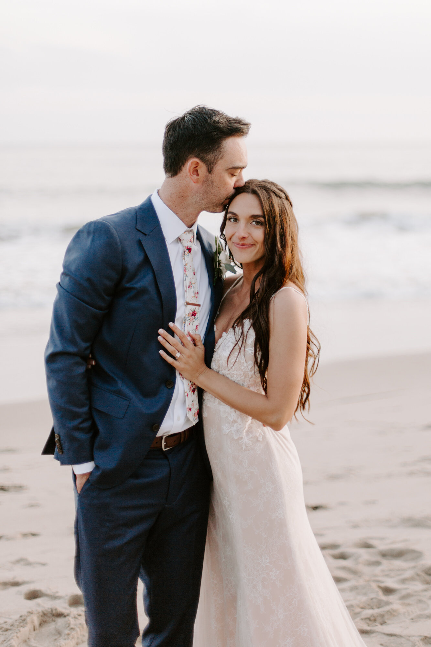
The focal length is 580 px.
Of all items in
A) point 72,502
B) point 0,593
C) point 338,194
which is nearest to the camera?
point 0,593

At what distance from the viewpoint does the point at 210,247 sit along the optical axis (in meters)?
2.71

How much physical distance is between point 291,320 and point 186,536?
1.01m

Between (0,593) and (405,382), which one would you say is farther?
(405,382)

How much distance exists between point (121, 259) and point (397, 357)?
5701 mm

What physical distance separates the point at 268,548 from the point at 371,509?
2071 mm

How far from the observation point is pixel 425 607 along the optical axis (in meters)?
3.20

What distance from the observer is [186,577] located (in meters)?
2.47

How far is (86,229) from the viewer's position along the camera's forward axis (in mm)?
2180

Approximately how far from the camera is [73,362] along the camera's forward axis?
2143mm

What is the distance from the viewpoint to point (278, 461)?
249 centimetres

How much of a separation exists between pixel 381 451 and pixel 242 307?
9.83ft

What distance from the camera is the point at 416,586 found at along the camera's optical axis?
337 cm

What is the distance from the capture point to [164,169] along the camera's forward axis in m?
2.43

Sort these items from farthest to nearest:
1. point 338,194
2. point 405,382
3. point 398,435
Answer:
1. point 338,194
2. point 405,382
3. point 398,435

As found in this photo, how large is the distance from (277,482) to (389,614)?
4.39 ft

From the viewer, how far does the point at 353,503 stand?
4.32 m

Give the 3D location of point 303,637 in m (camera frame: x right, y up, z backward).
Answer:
(0.36, -1.29, -2.40)

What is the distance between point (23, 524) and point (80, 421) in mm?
2230

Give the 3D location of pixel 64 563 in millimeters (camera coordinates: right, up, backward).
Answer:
(-947, -1501, -3648)

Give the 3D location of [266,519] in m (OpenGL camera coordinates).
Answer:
(0.21, -0.82, -2.44)

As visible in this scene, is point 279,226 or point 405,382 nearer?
point 279,226

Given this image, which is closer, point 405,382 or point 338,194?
point 405,382
